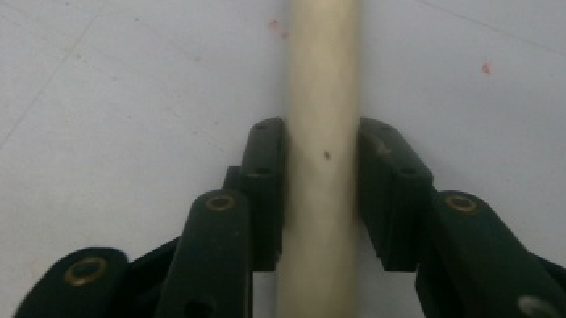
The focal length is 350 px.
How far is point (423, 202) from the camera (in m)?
0.074
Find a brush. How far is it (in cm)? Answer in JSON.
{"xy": [321, 91], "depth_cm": 9.2}
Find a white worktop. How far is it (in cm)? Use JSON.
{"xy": [95, 66], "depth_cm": 12.1}
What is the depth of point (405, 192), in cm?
7.4
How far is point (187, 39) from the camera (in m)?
0.124
